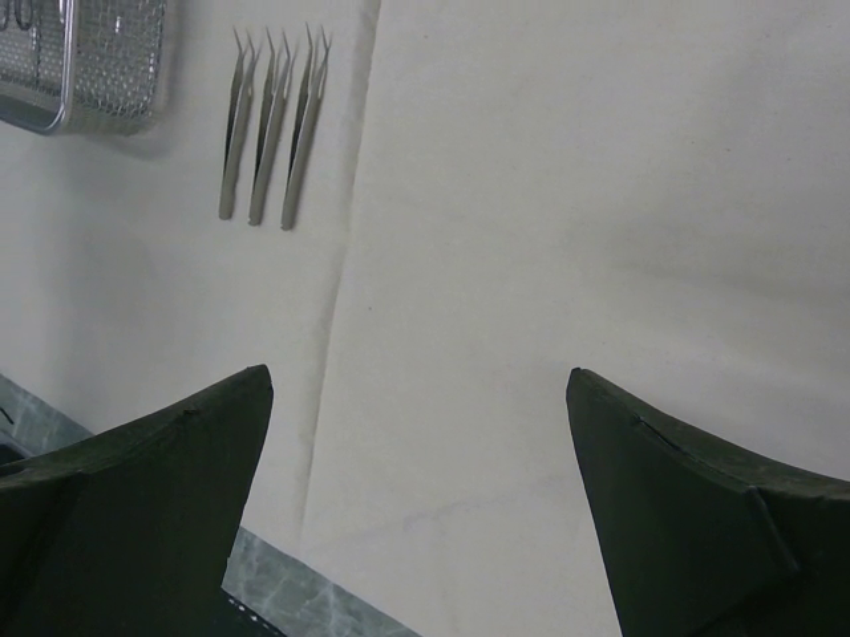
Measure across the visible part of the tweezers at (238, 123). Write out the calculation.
Physical size ≈ 10.7 cm
Edge pixels: (231, 217), (245, 51)
Size in pixels = √((245 − 231)² + (217 − 51)²) = 167 px
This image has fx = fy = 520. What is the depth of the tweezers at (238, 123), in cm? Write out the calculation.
Distance = focal length × physical size ÷ size in pixels = 520 × 10.7 ÷ 167 = 33.3 cm
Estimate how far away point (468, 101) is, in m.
0.270
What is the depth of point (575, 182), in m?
0.250
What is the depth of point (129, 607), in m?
0.083
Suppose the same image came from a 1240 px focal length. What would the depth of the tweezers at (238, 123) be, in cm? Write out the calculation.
Distance = focal length × physical size ÷ size in pixels = 1240 × 10.7 ÷ 167 = 79.4 cm
